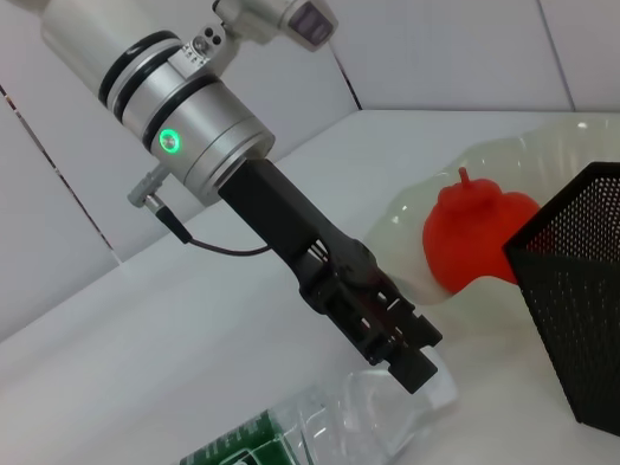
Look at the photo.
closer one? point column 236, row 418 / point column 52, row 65 point column 236, row 418
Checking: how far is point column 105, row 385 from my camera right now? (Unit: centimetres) approximately 65.4 cm
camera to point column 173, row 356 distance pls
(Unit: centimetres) approximately 64.0 cm
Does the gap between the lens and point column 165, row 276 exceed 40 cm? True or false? true
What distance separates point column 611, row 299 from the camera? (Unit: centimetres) approximately 28.9 cm
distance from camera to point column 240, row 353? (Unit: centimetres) approximately 59.0 cm
